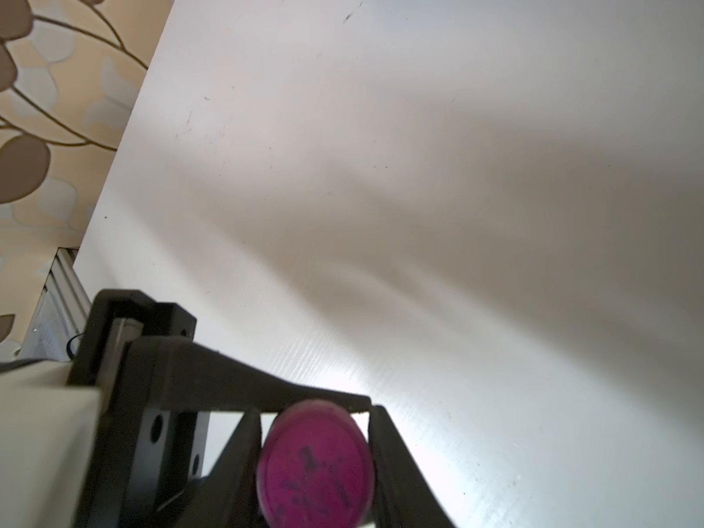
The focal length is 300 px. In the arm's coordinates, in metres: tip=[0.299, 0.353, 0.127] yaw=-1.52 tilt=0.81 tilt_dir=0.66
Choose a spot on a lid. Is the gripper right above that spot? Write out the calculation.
Lid: at (316, 461)
Where the gripper would land: (401, 373)
Error right in the image ≈ 0.013 m (as if seen from straight overhead; perspective puts the point's pixel left of the landing spot)
Error up in the image ≈ 0.002 m
Image right, in the arm's axes = (cos(yaw), sin(yaw)) = (cos(-1.52), sin(-1.52)) = (0.051, -0.999)
Image up, in the arm's axes = (-sin(yaw), cos(yaw)) = (0.999, 0.051)
Move = error right × image right + error up × image up = 0.013 × (0.051, -0.999) + 0.002 × (0.999, 0.051) = (0.003, -0.013) m
Target = tip + move = (0.299, 0.353) + (0.003, -0.013) = (0.302, 0.340) m
Distance to move = √(0.003² + (-0.013)²) = 0.013 m
Lined up (within 0.02 m)? 0.013 < 0.02, so yes
